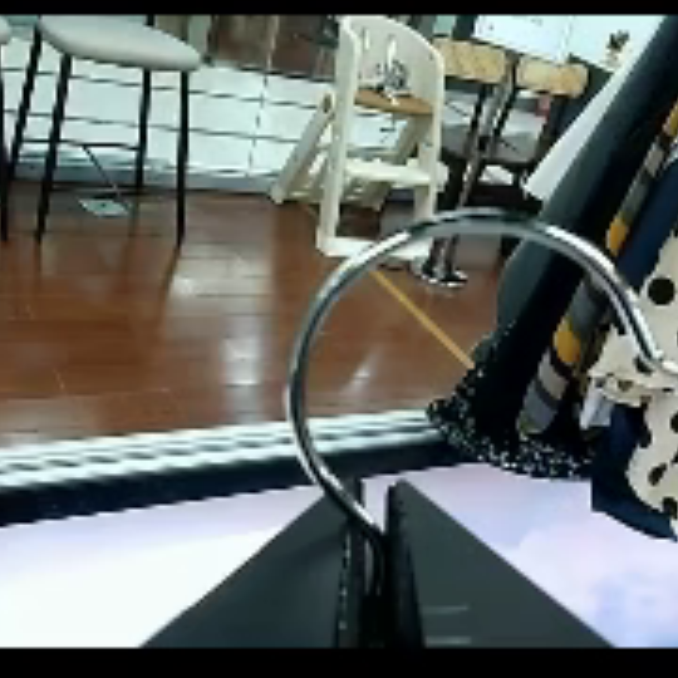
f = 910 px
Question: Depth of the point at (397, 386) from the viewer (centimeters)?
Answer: Somewhere near 250.5 cm.

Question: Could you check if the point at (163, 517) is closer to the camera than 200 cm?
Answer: yes

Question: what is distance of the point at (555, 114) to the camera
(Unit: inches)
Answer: 150.2 in from the camera.

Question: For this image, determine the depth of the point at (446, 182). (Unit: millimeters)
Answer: Roughly 3437 mm from the viewpoint.

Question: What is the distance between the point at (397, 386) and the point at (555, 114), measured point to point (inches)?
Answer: Straight line: 73.0 in.

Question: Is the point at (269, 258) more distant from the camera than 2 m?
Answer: yes

